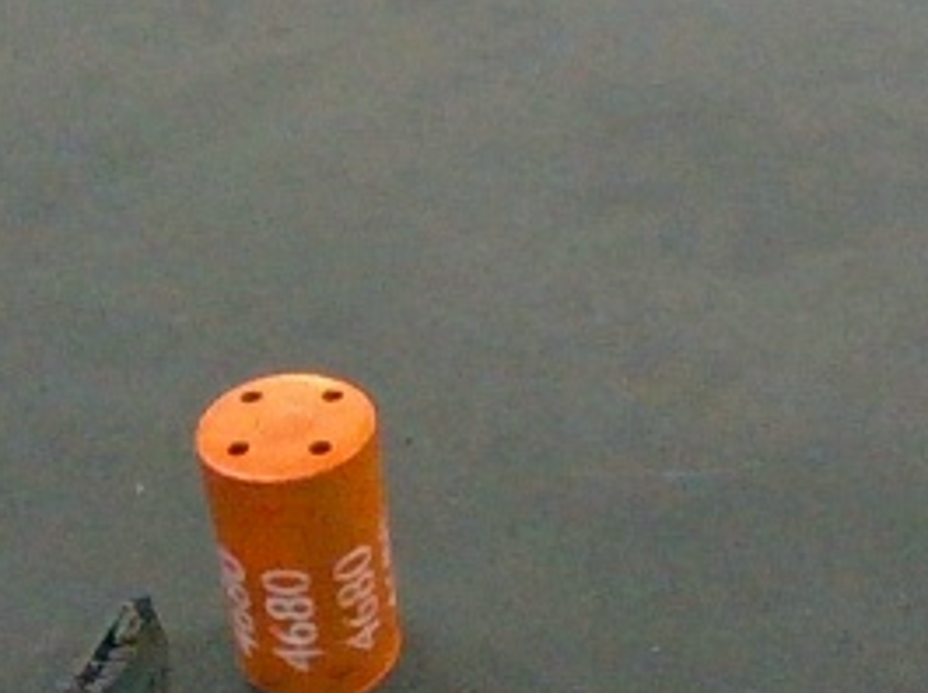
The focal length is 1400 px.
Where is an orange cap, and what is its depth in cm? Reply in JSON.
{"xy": [299, 540], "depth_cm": 34.1}
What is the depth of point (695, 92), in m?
0.779
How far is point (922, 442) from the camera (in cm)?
47.9
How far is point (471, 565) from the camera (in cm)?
42.0
